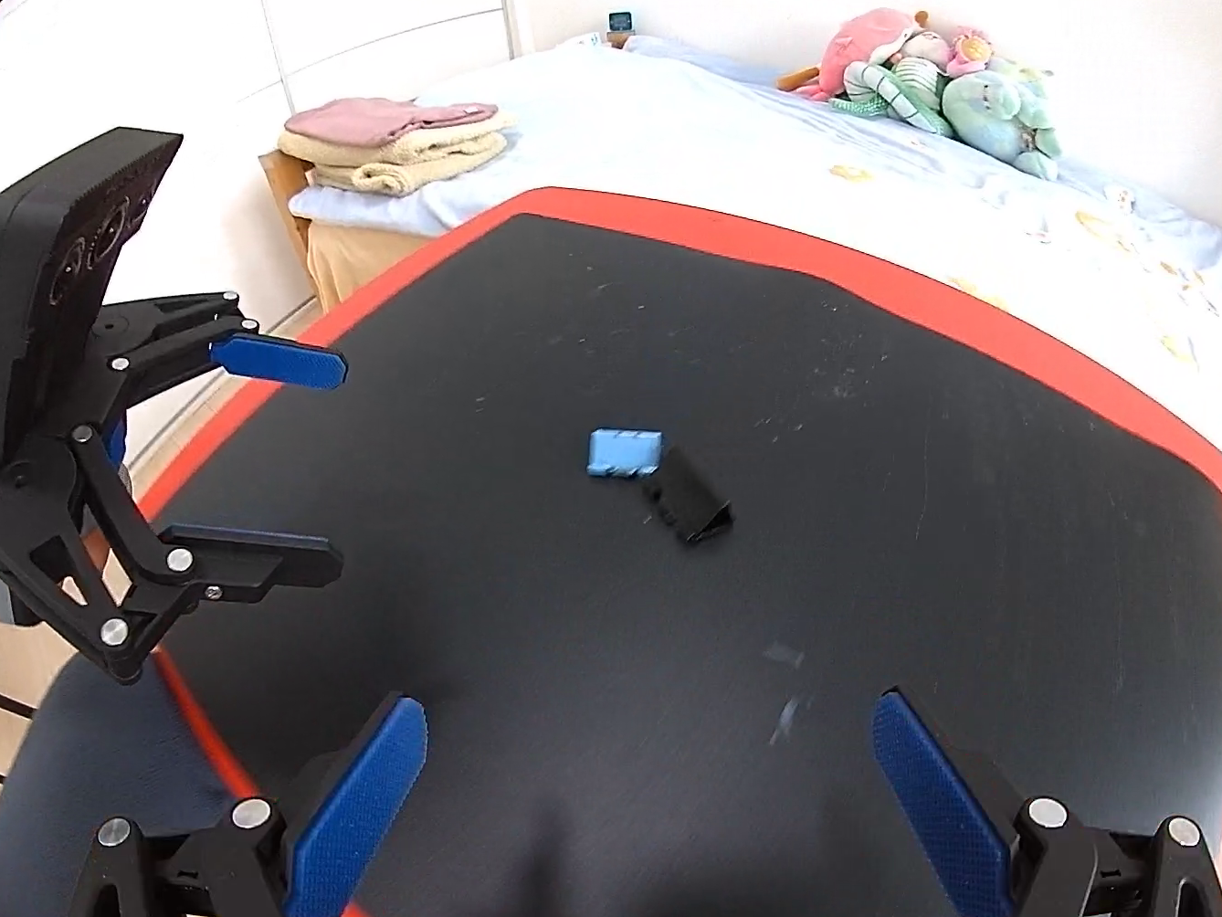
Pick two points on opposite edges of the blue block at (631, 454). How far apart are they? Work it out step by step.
Actual size ≈ 3.4 cm
Edges: (588, 452), (663, 456)
Size in the image = sqrt((663 - 588)^2 + (456 - 452)^2) = 75 px
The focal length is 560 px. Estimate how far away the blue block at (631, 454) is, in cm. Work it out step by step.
Depth = focal length * actual size / size in the image = 560 * 3.4 / 75 = 25.4 cm
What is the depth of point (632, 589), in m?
0.224
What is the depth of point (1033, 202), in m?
0.653
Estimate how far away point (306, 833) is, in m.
0.063
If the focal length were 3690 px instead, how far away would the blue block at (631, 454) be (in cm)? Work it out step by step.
Depth = focal length * actual size / size in the image = 3690 * 3.4 / 75 = 167.3 cm
